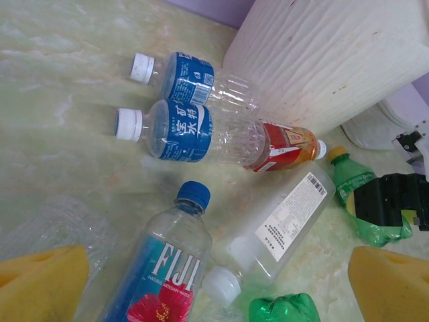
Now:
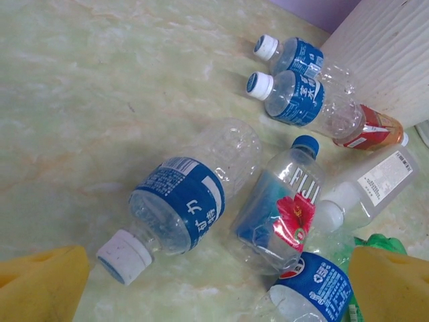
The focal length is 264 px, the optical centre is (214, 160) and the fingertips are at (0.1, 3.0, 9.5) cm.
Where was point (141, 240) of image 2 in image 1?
out of view
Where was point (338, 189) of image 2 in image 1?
[232, 248]
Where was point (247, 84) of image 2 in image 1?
[114, 124]
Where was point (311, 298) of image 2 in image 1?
out of view
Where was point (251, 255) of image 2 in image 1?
out of view
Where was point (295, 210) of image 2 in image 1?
[159, 312]
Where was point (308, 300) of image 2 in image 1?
out of view
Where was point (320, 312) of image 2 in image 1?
out of view
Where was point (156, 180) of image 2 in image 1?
out of view
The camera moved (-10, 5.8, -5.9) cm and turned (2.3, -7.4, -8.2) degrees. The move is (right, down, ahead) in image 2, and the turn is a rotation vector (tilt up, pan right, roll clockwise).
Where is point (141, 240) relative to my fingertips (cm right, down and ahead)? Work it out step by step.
Same point in image 1: out of view, so can't triangulate
Depth ≈ 16.9 cm
Right of the camera = (x − centre x) × depth ÷ focal length = (141 − 214) × 16.9 ÷ 264 = -4.7 cm
Down from the camera = (y − centre y) × depth ÷ focal length = (240 − 160) × 16.9 ÷ 264 = 5.1 cm
From the fingertips = (right, down, depth) − fingertips = (-4.7, 5.1, 16.9) − (0.1, 3.0, 9.5) = (-4.8, 2.1, 7.4) cm
Between the fingers? no
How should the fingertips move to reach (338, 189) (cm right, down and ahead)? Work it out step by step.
Same point in image 1: (232, 248)
Lens distortion: small
Without the rotation = (232, 248) rotated by (-2.3, 7.4, 8.2) degrees = (253, 265)
Shift in x = 253 − 338 = -85 px
Pixels from centre = 253 − 214 = 39 px
Depth = (focal length × move right − pixels from centre × move ahead) ÷ shift = (264 × (-10) − 39 × (-5.9)) ÷ (-85) = (-2640 − (-230.1)) ÷ (-85) = -2409.9 ÷ (-85) = 28.4 cm
Right of the camera ≈ 13.5 cm
Down from the camera ≈ 3.1 cm
From the fingertips = (right, down, depth) − fingertips = (13.5, 3.1, 28.4) − (0.1, 3.0, 9.5) = (13.4, 0.1, 18.9) cm
Between the fingers? no
